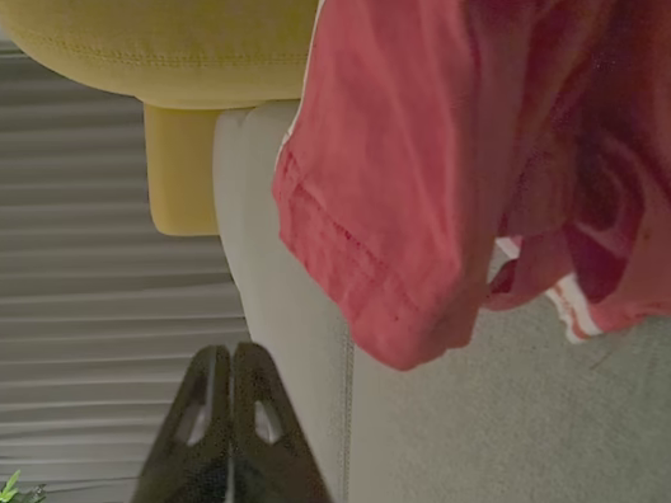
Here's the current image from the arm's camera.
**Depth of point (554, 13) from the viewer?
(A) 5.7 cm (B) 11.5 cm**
B

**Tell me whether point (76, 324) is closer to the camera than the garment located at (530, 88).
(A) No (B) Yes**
A

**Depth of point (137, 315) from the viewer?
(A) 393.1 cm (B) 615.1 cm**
A

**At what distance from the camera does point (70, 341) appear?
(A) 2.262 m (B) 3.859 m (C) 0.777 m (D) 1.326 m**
B

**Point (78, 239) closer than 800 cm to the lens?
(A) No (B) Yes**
B

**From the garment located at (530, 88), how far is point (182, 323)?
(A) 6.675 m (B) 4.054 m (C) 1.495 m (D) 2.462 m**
B

